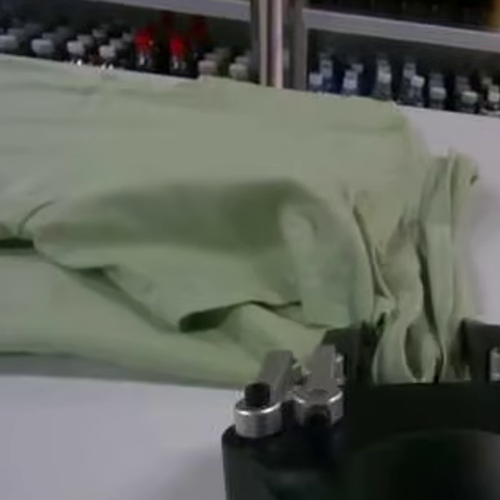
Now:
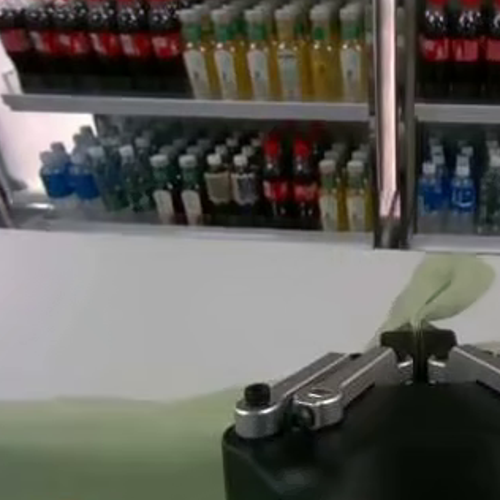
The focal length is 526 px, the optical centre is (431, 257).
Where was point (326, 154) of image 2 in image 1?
[207, 55]
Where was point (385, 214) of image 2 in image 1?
hidden
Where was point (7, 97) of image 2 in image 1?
out of view
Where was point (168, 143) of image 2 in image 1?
[19, 26]
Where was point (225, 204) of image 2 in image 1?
hidden
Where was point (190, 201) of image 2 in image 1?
hidden
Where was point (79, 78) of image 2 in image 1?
out of view
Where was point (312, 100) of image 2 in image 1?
out of view
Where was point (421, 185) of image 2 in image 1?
hidden
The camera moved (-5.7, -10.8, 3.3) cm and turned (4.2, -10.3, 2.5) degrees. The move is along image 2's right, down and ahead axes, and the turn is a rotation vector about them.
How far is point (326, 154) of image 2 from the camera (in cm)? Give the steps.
Match in image 1: (207, 55)
Lens distortion: small
Corrected for the turn = (207, 55) rotated by (-4.2, 10.3, -2.5) degrees = (309, 115)
Parallax in y = 115 - 154 = -39 px
Pixels from centre = 115 - 257 = -142 px
Depth = (focal length × move down - pixels from centre × move ahead) / parallax = (526 × (-10.8) - (-142) × 3.3) / (-39) = (-5680.8 - (-468.6)) / (-39) = -5212.2 / (-39) = 133.6 cm
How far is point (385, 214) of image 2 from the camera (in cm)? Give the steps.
Match in image 1: hidden, so can't triangulate
Depth ≈ 123.4 cm
